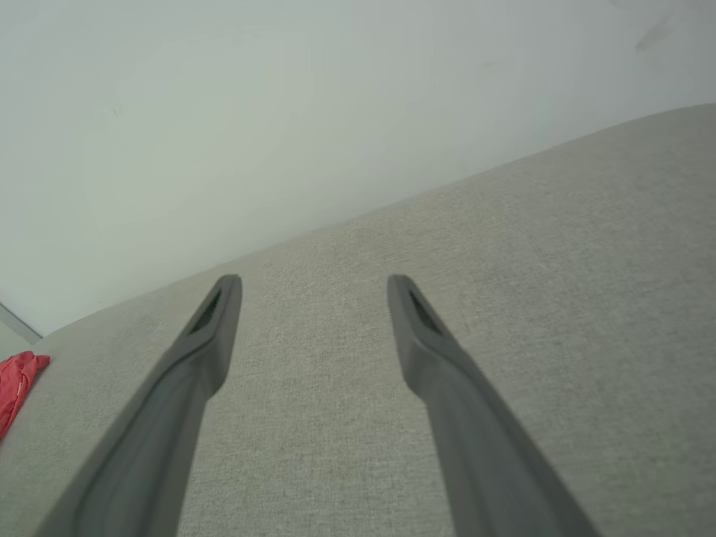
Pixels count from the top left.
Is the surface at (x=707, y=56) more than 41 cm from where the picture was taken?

yes

